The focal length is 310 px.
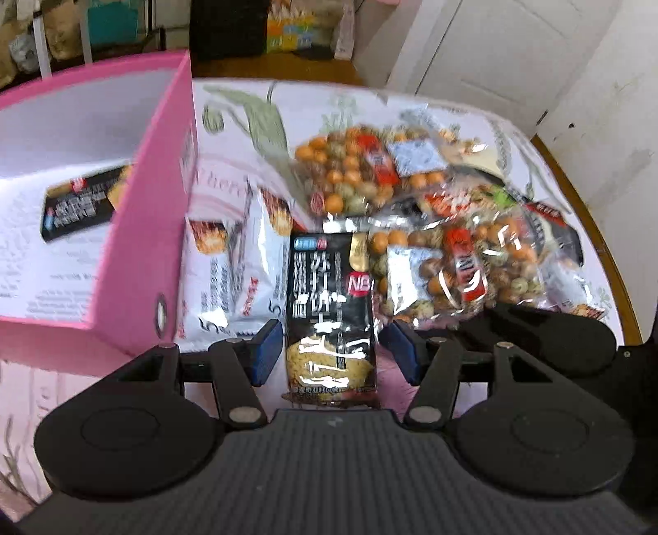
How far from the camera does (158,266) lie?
14.9 cm

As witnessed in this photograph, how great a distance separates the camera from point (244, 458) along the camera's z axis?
0.05 meters

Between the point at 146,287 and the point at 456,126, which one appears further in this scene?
the point at 456,126

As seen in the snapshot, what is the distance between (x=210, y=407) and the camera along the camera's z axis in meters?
0.16

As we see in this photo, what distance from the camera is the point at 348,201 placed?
0.24 metres

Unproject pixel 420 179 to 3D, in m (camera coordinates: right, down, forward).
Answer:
(0.076, -0.066, 0.257)

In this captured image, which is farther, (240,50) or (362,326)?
(240,50)

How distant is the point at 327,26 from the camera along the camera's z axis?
1.35 m

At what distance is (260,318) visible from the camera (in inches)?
7.03

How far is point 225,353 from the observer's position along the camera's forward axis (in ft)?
0.31

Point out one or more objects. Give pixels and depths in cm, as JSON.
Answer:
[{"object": "pink box", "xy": [136, 231], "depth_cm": 11.5}]

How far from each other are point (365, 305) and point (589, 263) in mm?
372

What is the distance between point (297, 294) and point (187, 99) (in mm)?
162

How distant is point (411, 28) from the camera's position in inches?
36.12

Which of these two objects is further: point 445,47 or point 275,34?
point 275,34

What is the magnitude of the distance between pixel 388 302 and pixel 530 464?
0.565ft

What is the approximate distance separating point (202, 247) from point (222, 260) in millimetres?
18

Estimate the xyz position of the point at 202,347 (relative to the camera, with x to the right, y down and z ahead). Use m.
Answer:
(-0.078, 0.056, 0.167)
